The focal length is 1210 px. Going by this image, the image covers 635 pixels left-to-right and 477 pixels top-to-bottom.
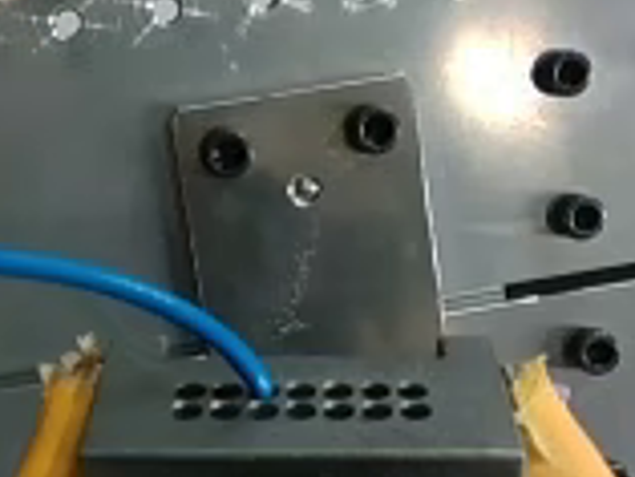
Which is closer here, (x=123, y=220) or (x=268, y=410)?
(x=268, y=410)

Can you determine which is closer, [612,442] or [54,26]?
[54,26]

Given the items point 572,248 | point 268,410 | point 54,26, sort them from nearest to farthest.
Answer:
point 268,410 < point 54,26 < point 572,248

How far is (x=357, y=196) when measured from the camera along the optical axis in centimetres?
24.8

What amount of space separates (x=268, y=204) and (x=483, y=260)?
1.92 inches

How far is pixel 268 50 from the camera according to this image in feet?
0.808

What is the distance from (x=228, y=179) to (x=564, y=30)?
0.077 metres

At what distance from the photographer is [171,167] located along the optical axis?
0.247m

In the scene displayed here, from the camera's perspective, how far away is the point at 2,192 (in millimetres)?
242

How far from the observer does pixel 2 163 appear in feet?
0.792

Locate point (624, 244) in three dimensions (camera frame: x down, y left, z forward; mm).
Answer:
(1, -66, 264)

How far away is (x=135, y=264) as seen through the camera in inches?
9.79

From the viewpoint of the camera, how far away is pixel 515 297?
0.864 feet

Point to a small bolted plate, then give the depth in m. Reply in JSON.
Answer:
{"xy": [305, 200], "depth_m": 0.247}

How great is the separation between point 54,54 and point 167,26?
23mm

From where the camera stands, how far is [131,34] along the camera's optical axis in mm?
242

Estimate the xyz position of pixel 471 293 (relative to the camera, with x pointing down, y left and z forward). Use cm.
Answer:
(1.2, -3.3, 26.1)

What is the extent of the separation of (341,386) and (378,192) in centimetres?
13.1
